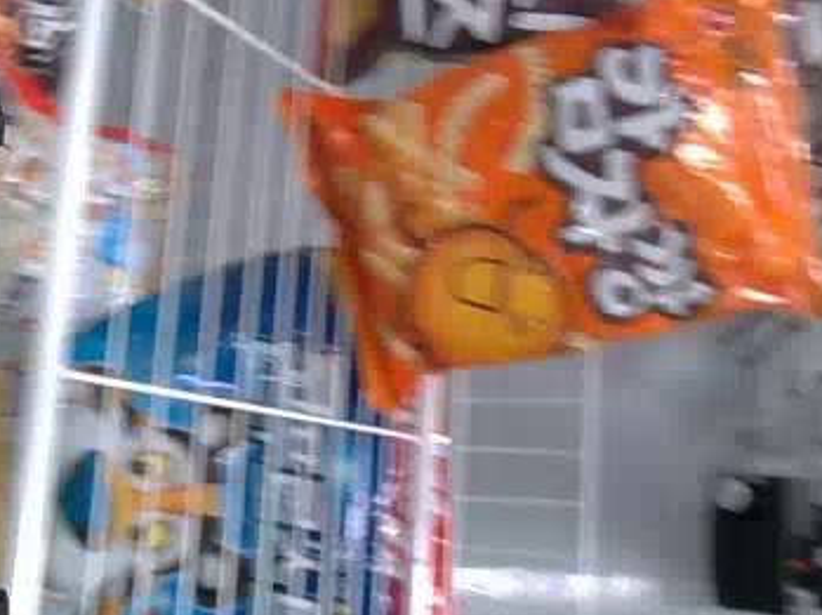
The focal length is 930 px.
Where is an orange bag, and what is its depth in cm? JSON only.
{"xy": [585, 187], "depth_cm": 40.9}
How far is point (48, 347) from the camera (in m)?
0.32
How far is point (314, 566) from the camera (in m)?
0.49
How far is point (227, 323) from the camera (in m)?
0.50
